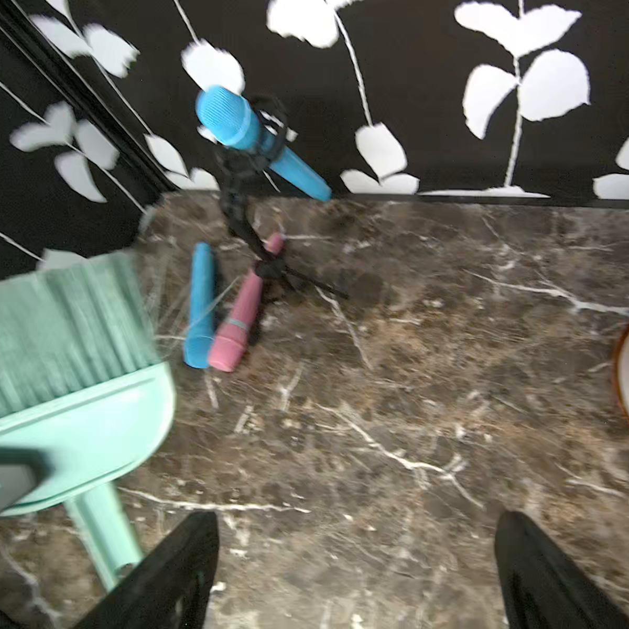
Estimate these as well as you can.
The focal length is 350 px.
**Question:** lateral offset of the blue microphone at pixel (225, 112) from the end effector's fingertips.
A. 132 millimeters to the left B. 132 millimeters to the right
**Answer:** A.

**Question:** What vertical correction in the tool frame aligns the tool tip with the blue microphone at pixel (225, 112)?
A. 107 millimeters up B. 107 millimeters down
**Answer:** A.

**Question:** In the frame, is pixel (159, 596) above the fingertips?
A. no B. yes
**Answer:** A.

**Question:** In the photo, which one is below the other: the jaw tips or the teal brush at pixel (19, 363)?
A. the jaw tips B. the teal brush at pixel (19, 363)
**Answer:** A.

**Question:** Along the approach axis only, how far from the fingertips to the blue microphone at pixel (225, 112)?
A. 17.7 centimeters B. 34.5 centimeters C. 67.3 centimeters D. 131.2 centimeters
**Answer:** B.

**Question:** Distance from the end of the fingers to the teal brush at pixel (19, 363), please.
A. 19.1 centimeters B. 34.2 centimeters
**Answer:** A.

